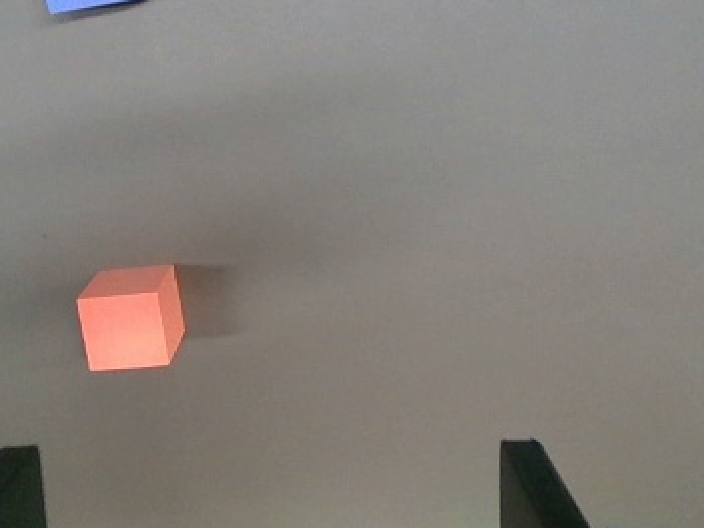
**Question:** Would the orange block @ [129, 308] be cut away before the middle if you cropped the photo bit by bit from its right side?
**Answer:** No

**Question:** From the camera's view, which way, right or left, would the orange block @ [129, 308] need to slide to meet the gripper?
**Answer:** Right

